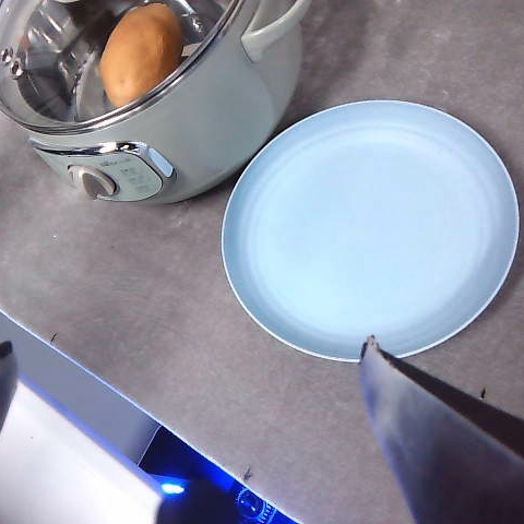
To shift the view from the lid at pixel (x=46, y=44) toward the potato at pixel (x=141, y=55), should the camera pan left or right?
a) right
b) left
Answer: a
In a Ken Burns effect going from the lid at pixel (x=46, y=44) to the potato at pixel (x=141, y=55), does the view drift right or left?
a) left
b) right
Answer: b
